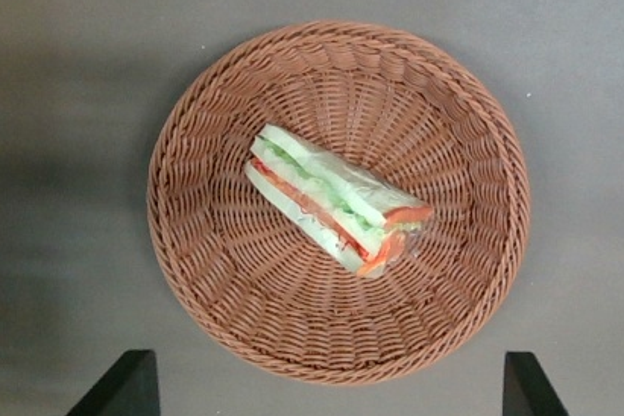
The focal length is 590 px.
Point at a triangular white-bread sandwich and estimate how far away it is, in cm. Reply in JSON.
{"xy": [356, 216], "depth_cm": 39.1}
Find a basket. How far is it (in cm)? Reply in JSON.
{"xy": [366, 91], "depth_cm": 46.8}
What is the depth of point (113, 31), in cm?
46.9
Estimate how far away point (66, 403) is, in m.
0.556
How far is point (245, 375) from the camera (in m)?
0.549
